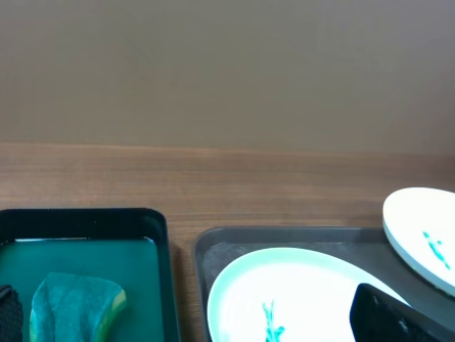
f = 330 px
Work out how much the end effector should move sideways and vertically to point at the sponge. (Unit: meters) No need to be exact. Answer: Move the gripper 0.09 m to the left and 0.13 m down.
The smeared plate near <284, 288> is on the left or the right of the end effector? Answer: Right for the smeared plate near <284, 288>.
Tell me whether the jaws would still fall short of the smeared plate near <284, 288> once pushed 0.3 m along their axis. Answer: no
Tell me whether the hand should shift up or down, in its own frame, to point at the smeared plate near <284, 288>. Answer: To aim directly at the smeared plate near <284, 288>, the end effector must shift, in its own frame, down.
